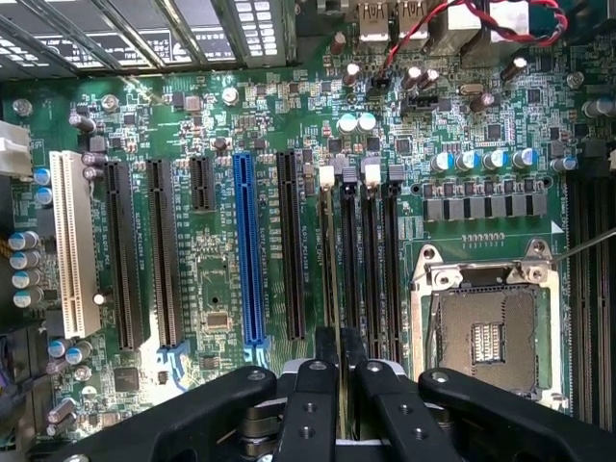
Range to point (17, 261)?
17.7 cm.
Let me know the depth of the green motherboard at pixel (211, 280).
18.9 cm.
Give me the range from the camera to the ram at pixel (331, 269).
18.7 cm.
